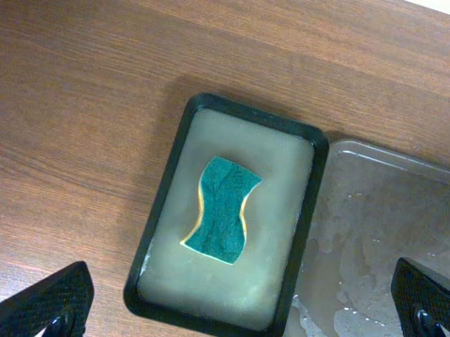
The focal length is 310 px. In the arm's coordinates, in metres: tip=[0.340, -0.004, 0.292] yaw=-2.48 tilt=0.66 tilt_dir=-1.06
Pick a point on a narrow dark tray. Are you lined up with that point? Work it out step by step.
Narrow dark tray: pixel (204, 101)
Spot straight below the gripper: (217, 240)
Offset right in the image ≈ -0.020 m
Offset up in the image ≈ 0.176 m
Image right, in the arm's axes = (cos(yaw), sin(yaw)) = (cos(-2.48), sin(-2.48)) = (-0.789, -0.614)
Image up, in the arm's axes = (-sin(yaw), cos(yaw)) = (0.614, -0.789)
Move = offset right · image right + offset up · image up = -0.020 · (-0.789, -0.614) + 0.176 · (0.614, -0.789) = (0.124, -0.127) m
Goal = tip + move = (0.340, -0.004) + (0.124, -0.127) = (0.464, -0.131) m
Length of the move = √(0.124² + (-0.127)²) = 0.177 m
Lined up (within 0.02 m)? 0.177 ≥ 0.02, so no
